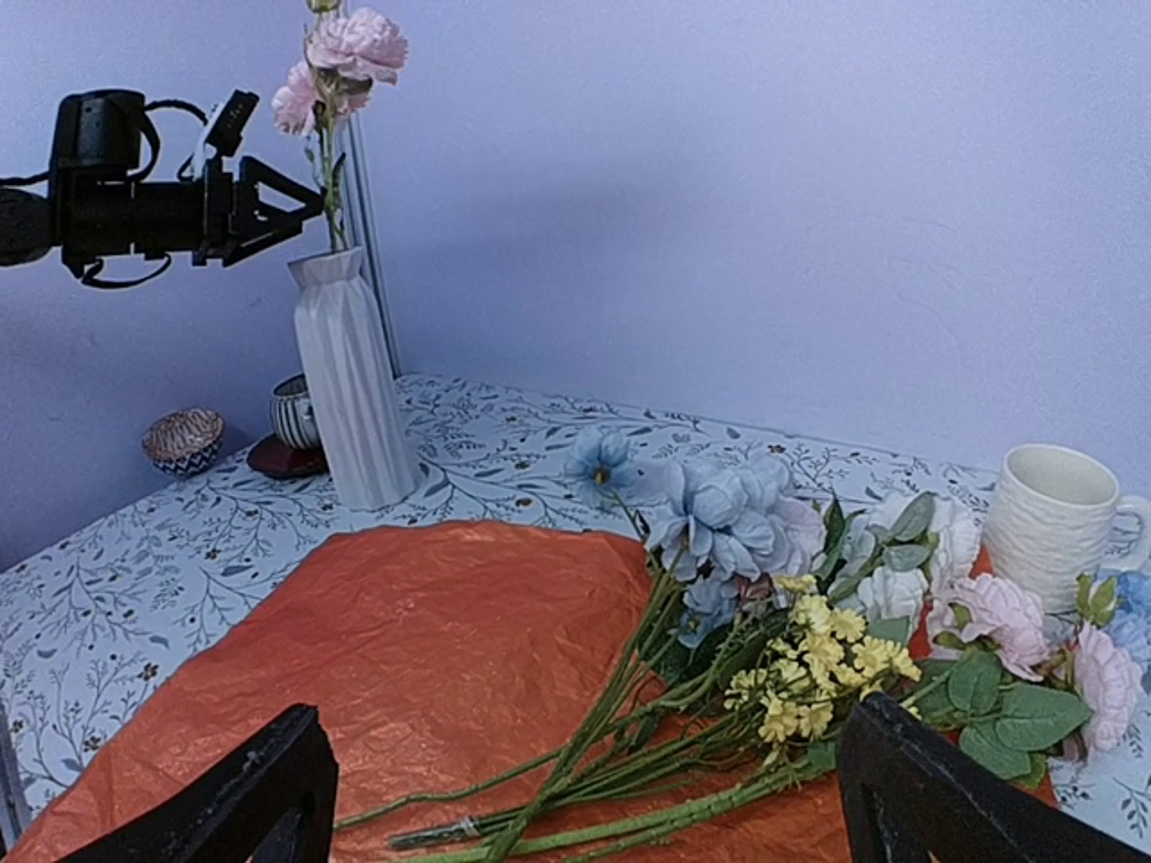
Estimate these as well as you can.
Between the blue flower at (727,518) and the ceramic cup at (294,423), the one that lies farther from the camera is the ceramic cup.
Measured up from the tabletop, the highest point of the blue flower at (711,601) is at 53 mm.
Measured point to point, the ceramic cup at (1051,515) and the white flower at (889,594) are 123 mm apart.
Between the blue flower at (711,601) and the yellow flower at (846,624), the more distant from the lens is the blue flower.
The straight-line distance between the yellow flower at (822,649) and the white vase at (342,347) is 431 mm.
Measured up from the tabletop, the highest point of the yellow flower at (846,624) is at 64 mm.
